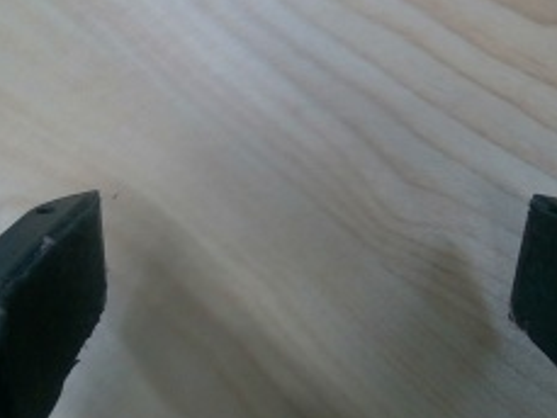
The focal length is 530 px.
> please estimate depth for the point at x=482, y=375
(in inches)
4.3 inches
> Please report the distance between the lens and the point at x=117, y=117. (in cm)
12.1 centimeters
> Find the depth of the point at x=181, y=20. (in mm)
128 millimeters
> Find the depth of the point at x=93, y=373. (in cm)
10.6 centimeters
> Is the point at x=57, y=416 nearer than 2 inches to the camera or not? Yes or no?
no
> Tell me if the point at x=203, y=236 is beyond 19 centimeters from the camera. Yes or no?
no
